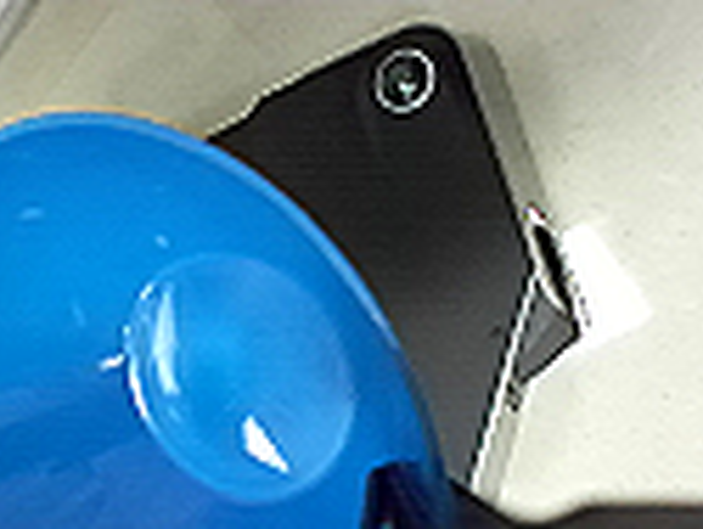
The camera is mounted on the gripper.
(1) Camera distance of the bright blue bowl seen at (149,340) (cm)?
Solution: about 19.0 centimeters
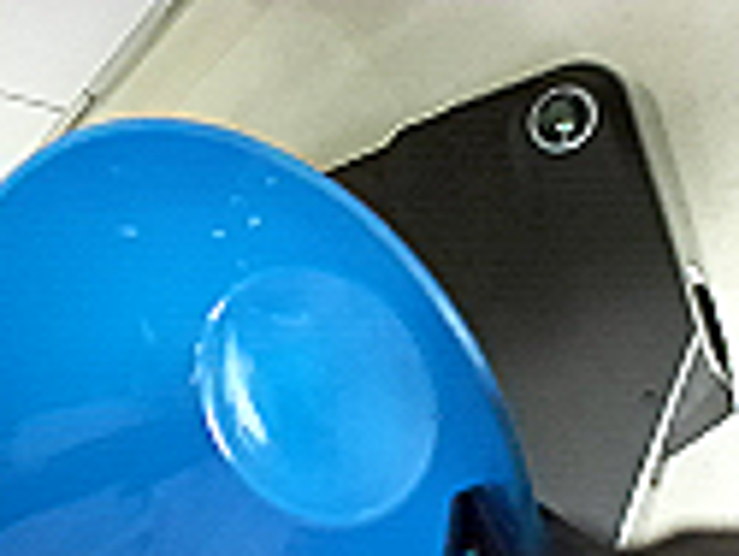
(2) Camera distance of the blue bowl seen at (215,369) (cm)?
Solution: about 19.7 centimeters
